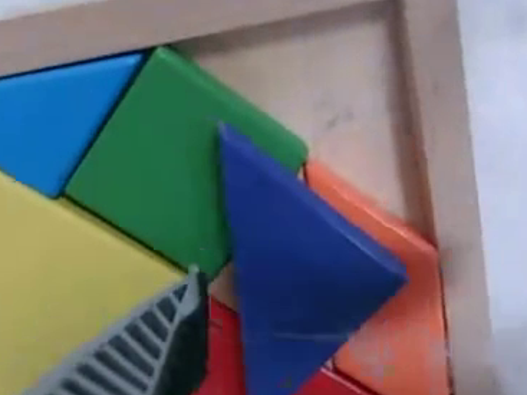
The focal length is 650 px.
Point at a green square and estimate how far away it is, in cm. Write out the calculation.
Pixel: (151, 167)
Edges: (140, 242), (236, 93)
Size in the image = √((236 - 140)² + (242 - 93)²) = 177 px
Real size ≈ 3.6 cm
Distance from the camera = focal length · real size / size in the image = 650 · 3.6 / 177 = 13.2 cm
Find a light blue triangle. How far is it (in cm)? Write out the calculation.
Pixel: (23, 118)
Edges: (18, 75), (40, 190)
Size in the image = √((40 - 18)² + (190 - 75)²) = 117 px
Real size ≈ 2.3 cm
Distance from the camera = focal length · real size / size in the image = 650 · 2.3 / 117 = 12.8 cm
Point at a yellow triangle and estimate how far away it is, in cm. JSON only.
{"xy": [15, 267], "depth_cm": 13.4}
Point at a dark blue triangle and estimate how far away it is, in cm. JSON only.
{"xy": [289, 267], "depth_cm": 13.0}
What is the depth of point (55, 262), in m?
0.13
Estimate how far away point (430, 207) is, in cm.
13.4
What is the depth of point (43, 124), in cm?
12.5
